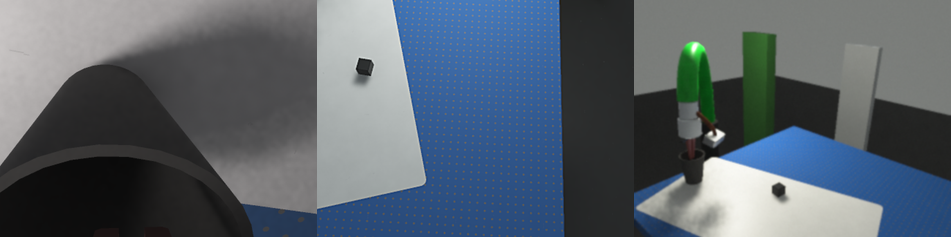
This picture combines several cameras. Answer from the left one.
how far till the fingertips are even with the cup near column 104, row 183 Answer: 58 millimeters
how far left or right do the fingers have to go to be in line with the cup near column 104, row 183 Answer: left by 11 millimeters
